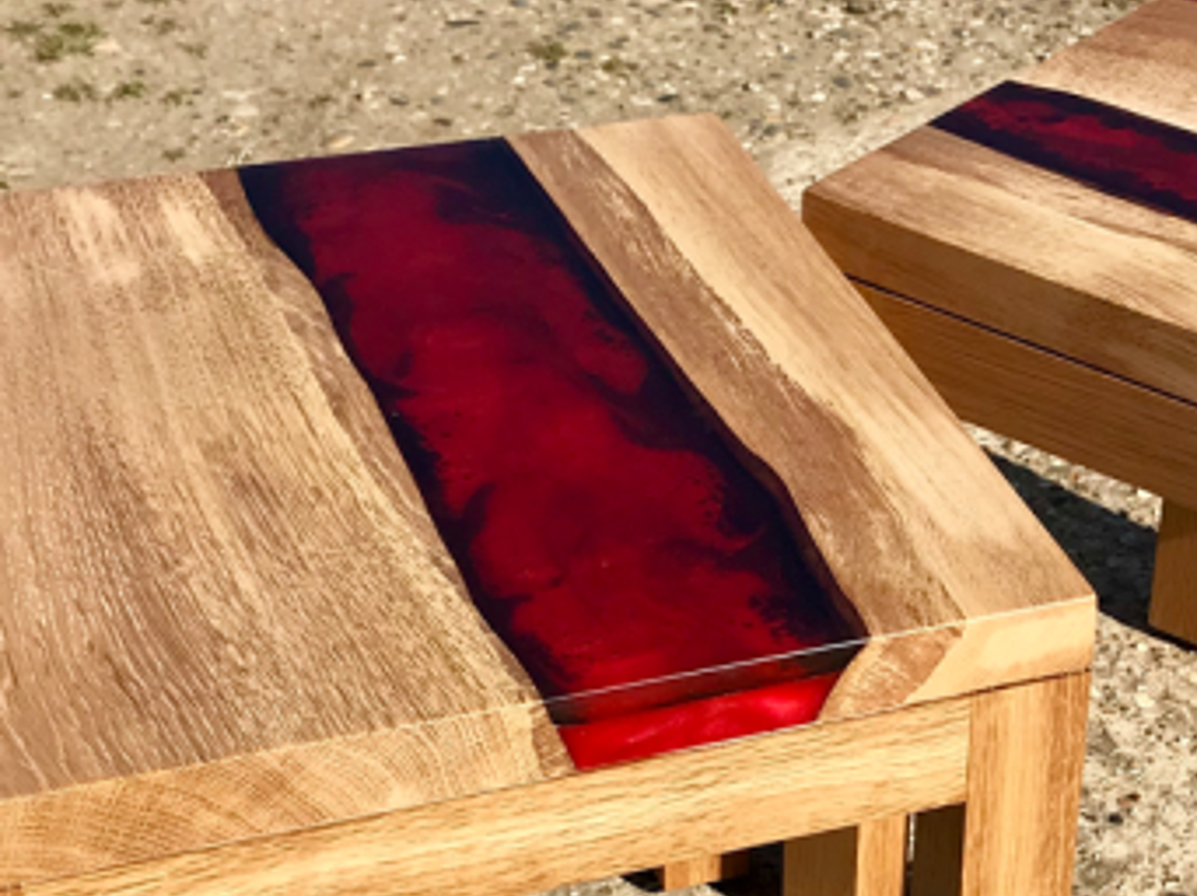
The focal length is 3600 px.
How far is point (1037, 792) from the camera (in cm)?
150.2
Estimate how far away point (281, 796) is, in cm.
137.4
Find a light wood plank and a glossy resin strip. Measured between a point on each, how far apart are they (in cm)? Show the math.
Light wood plank: at (491, 848), depth ≈ 142.4 cm
Glossy resin strip: at (565, 453), depth ≈ 153.3 cm
Offset in the image plane ≈ 16.6 cm
Depth offset = 153.3 − 142.4 = 10.9 cm
Total distance = √(offset in the image plane² + depth offset²) = √(16.6² + 10.9²) = 19.9 cm
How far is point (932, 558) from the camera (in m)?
1.48
